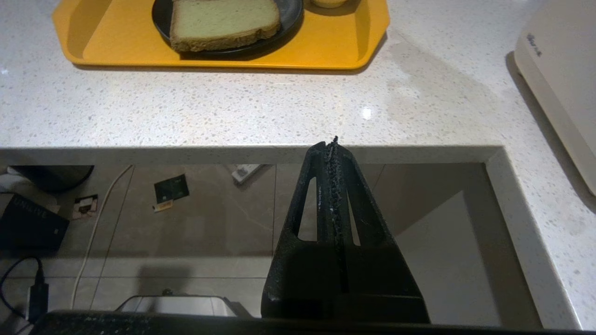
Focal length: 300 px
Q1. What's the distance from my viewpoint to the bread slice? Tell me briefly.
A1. Approximately 0.376 m.

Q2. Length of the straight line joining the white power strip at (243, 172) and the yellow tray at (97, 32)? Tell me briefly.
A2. That's roughly 0.891 m.

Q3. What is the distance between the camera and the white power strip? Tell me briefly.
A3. 1.281 m from the camera.

